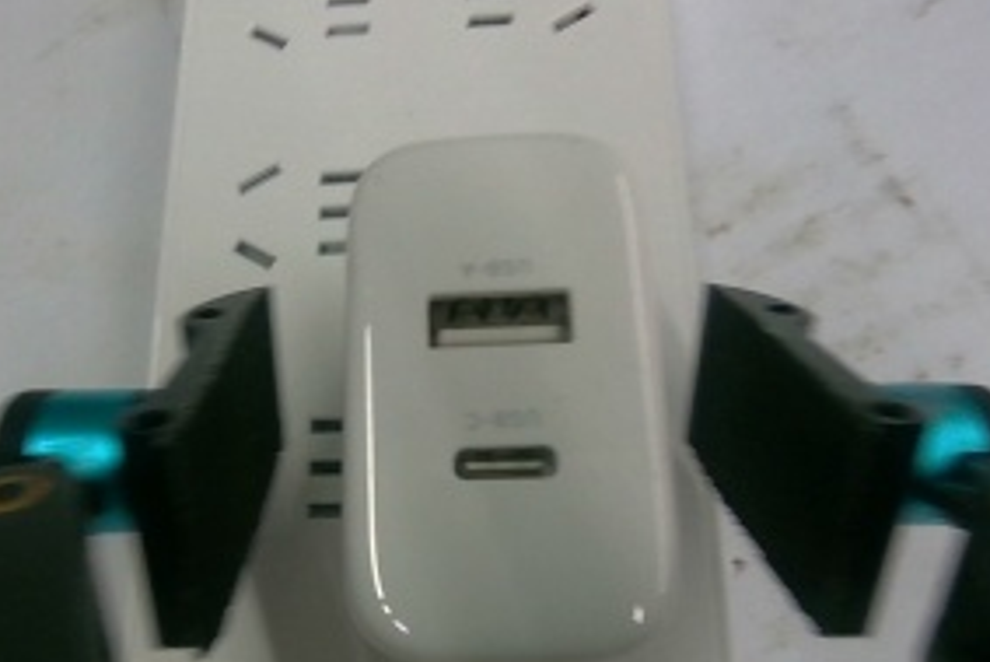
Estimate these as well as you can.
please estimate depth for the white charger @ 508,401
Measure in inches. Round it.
about 4 in
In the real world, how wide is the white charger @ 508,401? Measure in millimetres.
about 38 mm
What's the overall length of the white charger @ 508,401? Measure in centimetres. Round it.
about 7 cm
